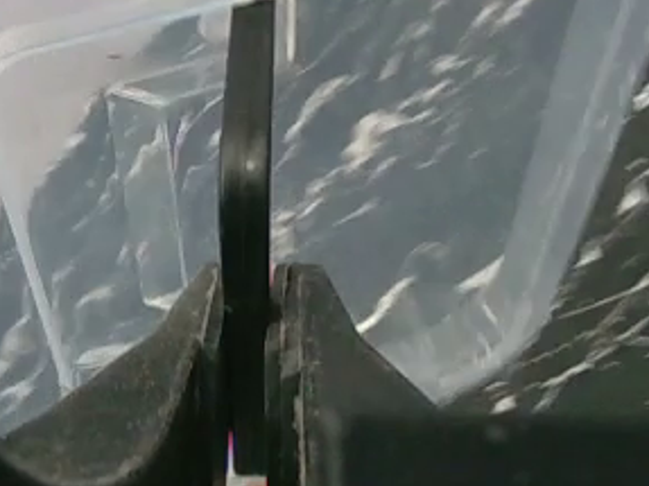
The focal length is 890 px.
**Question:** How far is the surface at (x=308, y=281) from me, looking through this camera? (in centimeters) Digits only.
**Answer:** 13.2

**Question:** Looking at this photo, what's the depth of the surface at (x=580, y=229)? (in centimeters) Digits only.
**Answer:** 43.3

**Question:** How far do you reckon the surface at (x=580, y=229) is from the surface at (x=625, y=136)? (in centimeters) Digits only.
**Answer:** 5.1

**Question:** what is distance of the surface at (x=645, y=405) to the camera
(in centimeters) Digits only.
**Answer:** 38.8

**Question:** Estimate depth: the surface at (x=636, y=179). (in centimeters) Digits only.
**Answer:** 42.2

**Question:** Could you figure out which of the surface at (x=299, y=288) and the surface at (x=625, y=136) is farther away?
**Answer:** surface at (x=625, y=136)

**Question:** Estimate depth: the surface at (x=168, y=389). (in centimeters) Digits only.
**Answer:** 9.0

